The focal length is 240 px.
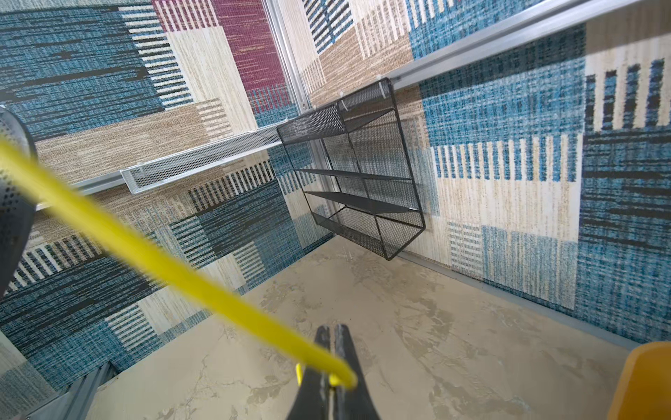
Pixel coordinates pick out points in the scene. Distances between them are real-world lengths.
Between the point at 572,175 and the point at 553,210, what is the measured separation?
2.11 inches

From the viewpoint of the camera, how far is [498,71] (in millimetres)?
329

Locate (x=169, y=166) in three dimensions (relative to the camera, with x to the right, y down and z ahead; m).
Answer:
(-0.396, -0.093, 0.576)

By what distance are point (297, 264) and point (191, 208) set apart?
1.105 ft

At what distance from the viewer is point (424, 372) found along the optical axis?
345mm

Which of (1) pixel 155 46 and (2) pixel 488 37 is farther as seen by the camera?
(1) pixel 155 46

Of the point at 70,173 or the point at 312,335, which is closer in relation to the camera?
the point at 312,335

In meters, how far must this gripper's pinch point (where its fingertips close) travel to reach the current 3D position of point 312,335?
0.42

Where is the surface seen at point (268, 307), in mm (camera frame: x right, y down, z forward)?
(-158, 236, 592)

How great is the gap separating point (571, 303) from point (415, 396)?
0.28m

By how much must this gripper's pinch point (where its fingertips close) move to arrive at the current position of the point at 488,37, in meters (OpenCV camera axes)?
(0.187, -0.238, 0.185)

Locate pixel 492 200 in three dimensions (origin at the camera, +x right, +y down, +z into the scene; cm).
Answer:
(27.8, -1.1, 40.9)

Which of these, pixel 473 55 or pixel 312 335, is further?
pixel 312 335

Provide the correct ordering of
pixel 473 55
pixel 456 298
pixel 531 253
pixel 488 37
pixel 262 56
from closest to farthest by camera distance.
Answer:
pixel 488 37
pixel 473 55
pixel 531 253
pixel 456 298
pixel 262 56

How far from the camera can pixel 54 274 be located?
0.54 m

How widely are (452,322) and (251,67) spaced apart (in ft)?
2.53

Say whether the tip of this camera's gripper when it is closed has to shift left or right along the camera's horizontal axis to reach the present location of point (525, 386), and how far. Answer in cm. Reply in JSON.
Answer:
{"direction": "right", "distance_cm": 24.1}

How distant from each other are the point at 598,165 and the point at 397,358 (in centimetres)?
36.1

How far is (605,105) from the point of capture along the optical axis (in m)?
0.26

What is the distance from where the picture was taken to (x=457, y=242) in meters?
0.50

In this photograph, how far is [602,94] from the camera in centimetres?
26.2

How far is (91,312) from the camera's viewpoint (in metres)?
0.58

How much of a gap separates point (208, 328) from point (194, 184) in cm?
35.6

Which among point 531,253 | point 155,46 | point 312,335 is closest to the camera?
point 531,253

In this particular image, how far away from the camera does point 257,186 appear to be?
74.3 cm

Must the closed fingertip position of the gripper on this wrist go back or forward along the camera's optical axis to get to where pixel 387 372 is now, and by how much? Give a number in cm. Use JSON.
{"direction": "forward", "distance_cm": 26.7}

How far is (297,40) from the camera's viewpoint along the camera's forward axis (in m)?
0.67
